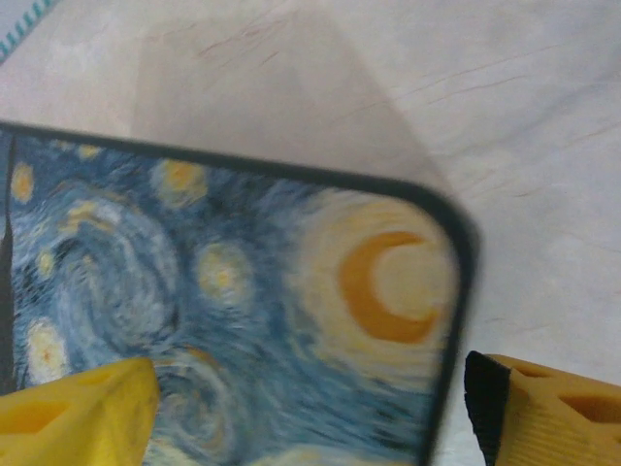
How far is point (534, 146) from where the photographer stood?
121mm

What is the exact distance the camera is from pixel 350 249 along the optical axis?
70 millimetres

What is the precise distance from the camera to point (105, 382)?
0.08 metres

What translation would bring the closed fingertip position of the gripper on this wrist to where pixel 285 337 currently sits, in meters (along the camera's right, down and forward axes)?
(-0.006, -0.014, -0.016)

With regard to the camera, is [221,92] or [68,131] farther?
[68,131]

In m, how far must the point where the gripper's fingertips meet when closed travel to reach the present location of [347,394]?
0.02

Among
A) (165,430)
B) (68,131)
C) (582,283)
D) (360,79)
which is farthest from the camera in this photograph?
(68,131)

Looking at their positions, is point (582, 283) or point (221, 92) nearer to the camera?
point (582, 283)

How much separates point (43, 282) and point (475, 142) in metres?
0.15

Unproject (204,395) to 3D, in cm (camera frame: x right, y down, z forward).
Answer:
(-2.4, 3.7, 8.8)

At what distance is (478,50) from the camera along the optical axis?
12.7cm

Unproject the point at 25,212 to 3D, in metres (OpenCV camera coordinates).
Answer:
(-0.088, -0.007, 0.119)

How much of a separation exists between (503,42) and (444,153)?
0.04 metres

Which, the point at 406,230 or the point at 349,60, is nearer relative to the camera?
the point at 406,230

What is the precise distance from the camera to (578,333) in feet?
0.38

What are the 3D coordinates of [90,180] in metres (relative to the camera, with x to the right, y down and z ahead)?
(-0.059, -0.015, 0.103)

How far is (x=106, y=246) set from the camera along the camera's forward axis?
4.00 inches

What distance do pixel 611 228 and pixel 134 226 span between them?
0.14 m

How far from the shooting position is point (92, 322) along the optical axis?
10.6 centimetres

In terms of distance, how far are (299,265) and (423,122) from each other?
88 mm

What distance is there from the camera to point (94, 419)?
0.223 feet

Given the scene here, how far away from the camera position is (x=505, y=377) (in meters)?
0.08

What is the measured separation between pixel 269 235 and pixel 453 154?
8.5 centimetres

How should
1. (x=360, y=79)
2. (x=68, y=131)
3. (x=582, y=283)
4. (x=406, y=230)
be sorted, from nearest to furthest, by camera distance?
(x=406, y=230) < (x=582, y=283) < (x=360, y=79) < (x=68, y=131)

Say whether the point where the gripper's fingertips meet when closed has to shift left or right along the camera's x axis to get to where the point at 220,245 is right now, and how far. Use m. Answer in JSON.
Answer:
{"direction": "left", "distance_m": 0.020}

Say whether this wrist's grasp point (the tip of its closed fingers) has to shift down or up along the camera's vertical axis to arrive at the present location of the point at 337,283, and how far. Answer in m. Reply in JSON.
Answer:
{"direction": "up", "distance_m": 0.026}
